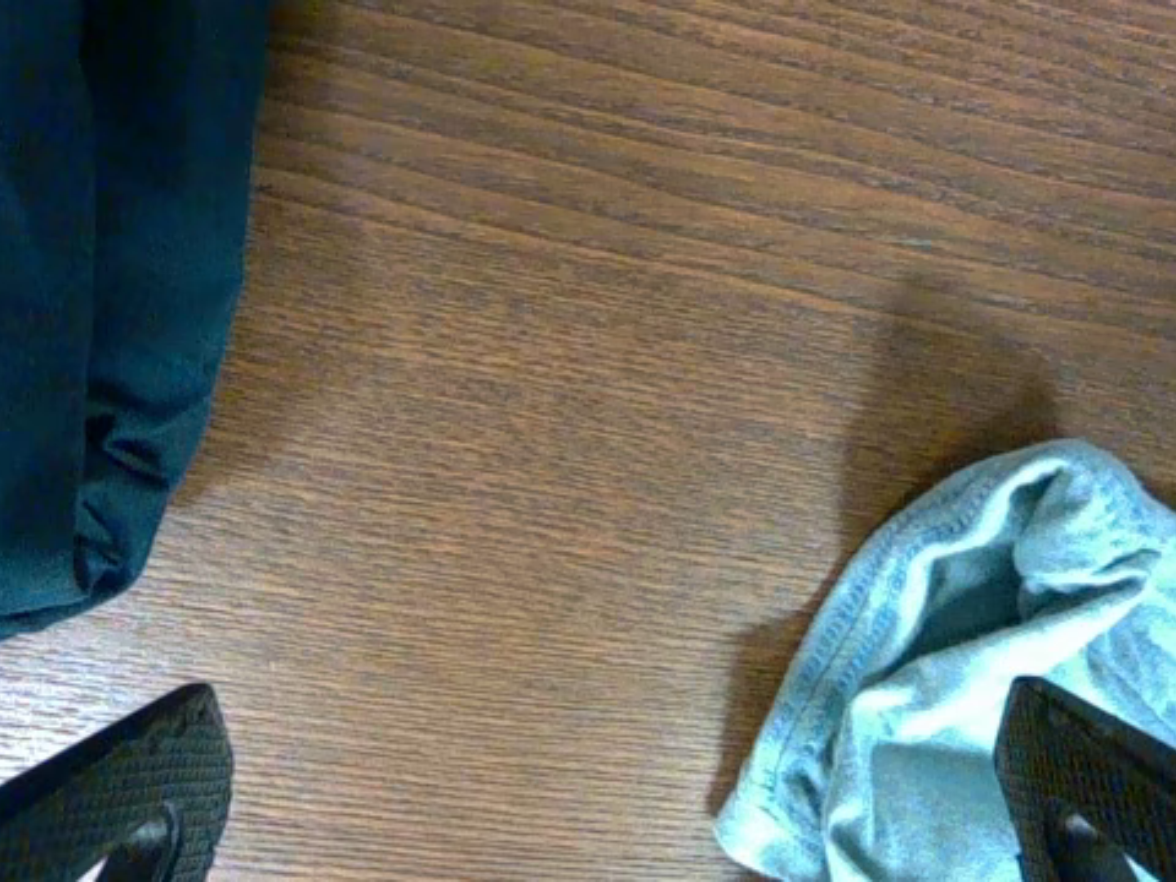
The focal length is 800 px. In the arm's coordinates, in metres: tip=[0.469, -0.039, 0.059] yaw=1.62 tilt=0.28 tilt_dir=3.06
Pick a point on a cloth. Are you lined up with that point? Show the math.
Cloth: at (1035, 574)
Spot straight below the gripper: (606, 550)
Offset right in the picture ≈ 0.079 m
Offset up in the picture ≈ 0.000 m
Picture right, in the arm's axes = (cos(yaw), sin(yaw)) = (cos(1.62), sin(1.62)) = (-0.049, 0.999)
Picture up, in the arm's axes = (-sin(yaw), cos(yaw)) = (-0.999, -0.049)
Move = offset right × picture right + offset up × picture up = 0.079 × (-0.049, 0.999) + 0.000 × (-0.999, -0.049) = (-0.004, 0.079) m
New position = tip + move = (0.469, -0.039) + (-0.004, 0.079) = (0.465, 0.040) m
Distance to move = √((-0.004)² + 0.079²) = 0.079 m
Lined up (within 0.02 m)? 0.079 ≥ 0.02, so no
